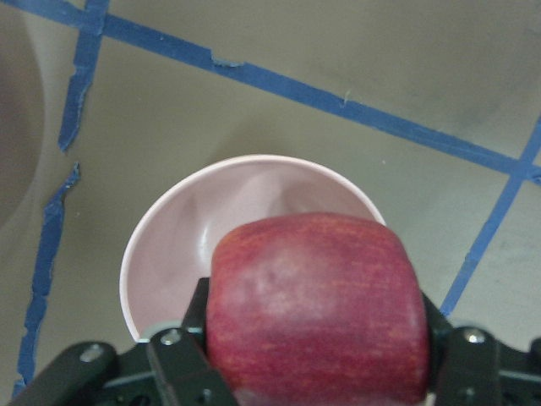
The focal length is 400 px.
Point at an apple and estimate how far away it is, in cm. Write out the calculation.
Pixel: (316, 320)
Opposite edges: (207, 309), (423, 309)
Size in the image = 423 - 207 = 216 px
True size ~ 6.5 cm
Depth = focal length * true size / size in the image = 400 * 6.5 / 216 = 12.0 cm
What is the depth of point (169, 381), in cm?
8.5
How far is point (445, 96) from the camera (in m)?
0.212
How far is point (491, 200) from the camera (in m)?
0.237
